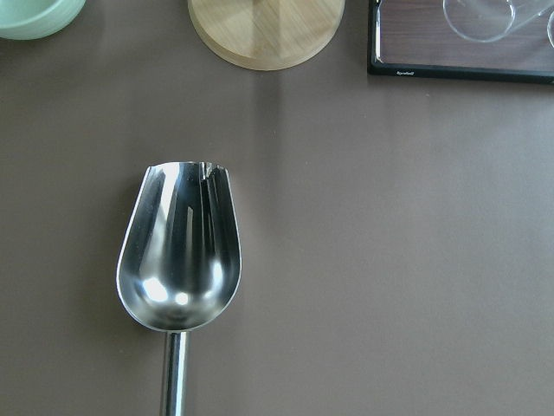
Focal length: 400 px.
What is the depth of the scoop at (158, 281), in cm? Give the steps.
Actual span: about 9.1 cm
Endpoints: (117, 270), (229, 301)
Span in the image = sqrt((229 - 117)^2 + (301 - 270)^2) = 116 px
Depth = focal length * actual span / span in the image = 400 * 9.1 / 116 = 31.4 cm
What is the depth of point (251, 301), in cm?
34.6
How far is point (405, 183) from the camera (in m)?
0.361
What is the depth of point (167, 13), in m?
0.382
